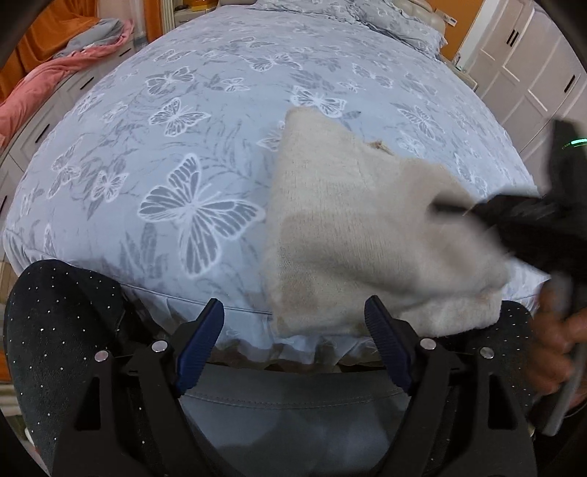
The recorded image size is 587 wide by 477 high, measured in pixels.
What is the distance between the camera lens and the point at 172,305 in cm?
22.9

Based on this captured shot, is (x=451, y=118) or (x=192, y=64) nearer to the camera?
(x=192, y=64)

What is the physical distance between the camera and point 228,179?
0.277 metres

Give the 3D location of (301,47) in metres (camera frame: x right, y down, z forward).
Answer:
(0.028, -0.624, 0.537)

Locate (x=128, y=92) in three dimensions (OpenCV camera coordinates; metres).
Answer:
(-0.394, -0.350, 0.343)

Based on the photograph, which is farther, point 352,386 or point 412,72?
point 412,72

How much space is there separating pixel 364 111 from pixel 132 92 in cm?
53.6

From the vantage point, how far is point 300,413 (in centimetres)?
16.4

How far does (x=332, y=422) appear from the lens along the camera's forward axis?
0.519ft

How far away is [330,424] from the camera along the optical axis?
0.156 metres

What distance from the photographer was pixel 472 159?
42.1cm

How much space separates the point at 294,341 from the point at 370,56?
94.1 centimetres

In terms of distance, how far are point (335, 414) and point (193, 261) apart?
0.218 meters

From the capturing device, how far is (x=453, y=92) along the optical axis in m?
0.673

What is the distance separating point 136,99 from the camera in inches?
13.05

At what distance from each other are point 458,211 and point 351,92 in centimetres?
41.6

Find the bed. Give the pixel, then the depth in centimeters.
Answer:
(183, 128), 30.6 centimeters
